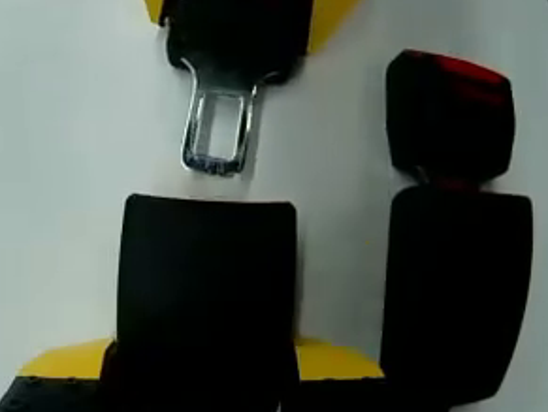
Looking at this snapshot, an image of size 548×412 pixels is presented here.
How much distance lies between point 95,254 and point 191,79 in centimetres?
7.7

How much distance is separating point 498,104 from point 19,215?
0.614 feet

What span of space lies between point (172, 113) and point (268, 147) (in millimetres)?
39

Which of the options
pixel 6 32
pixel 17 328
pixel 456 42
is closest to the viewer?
pixel 17 328

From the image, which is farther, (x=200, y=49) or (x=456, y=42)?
(x=456, y=42)

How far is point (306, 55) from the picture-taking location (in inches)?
6.20

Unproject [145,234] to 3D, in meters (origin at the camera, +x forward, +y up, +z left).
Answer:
(0.105, -0.008, 0.034)

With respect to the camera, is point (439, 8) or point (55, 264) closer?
point (55, 264)

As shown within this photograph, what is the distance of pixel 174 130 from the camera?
0.473 feet

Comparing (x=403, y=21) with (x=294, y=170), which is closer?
(x=294, y=170)

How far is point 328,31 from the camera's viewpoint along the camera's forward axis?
0.468ft

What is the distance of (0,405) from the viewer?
0.06 metres

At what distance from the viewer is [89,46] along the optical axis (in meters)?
0.15

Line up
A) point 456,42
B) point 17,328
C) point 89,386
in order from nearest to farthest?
1. point 89,386
2. point 17,328
3. point 456,42

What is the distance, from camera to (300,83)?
0.16 m

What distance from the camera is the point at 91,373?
83mm

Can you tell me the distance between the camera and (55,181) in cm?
13.4

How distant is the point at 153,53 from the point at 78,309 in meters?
0.10

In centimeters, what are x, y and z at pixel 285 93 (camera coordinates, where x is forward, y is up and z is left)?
(15.4, 4.4, -0.5)

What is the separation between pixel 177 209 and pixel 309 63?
8.9 centimetres

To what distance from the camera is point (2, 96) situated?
136 millimetres

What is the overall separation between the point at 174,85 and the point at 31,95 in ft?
0.20

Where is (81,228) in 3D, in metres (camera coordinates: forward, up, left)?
(0.132, -0.010, 0.068)
